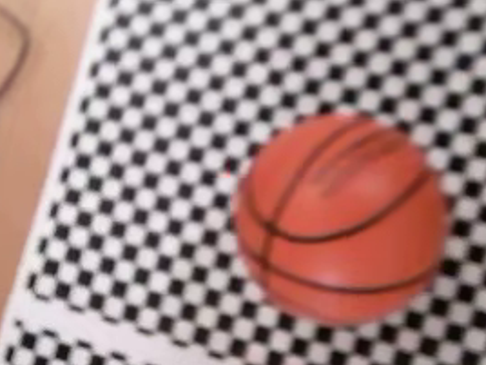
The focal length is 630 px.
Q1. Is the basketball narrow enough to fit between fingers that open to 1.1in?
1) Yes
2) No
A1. 2)

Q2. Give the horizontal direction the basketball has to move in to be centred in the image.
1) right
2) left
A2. 2)

